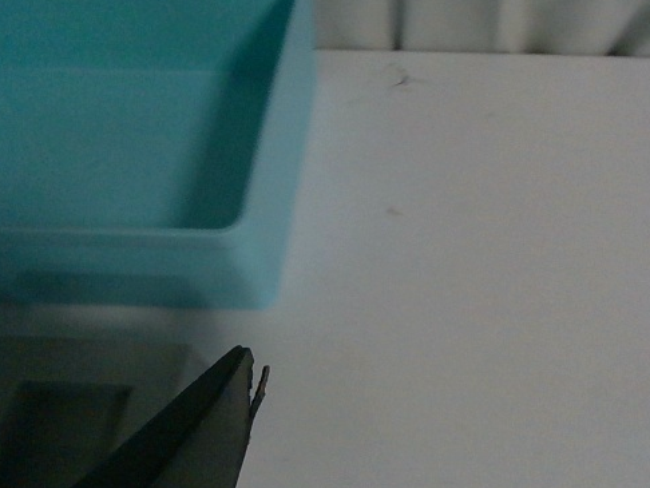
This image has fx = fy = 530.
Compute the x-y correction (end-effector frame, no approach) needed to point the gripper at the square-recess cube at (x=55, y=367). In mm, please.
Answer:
166mm left, 103mm down
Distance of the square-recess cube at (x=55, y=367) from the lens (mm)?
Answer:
239mm
